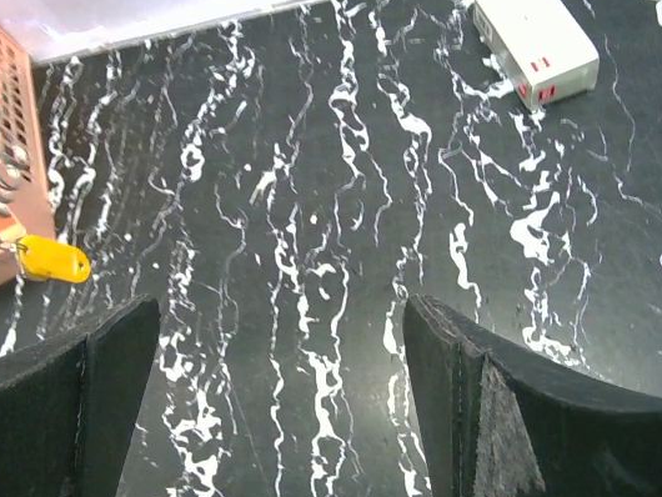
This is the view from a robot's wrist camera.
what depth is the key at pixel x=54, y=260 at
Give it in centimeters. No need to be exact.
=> Close to 46 cm.
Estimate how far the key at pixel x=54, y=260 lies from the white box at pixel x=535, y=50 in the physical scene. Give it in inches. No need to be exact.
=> About 18 in, straight-line.
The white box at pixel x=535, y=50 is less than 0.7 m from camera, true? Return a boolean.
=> true
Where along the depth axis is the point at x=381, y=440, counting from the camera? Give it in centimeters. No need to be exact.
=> The camera is 35 cm from the point at x=381, y=440.
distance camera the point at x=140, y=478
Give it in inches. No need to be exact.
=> I'd estimate 15 in.
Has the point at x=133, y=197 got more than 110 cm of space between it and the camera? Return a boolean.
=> false
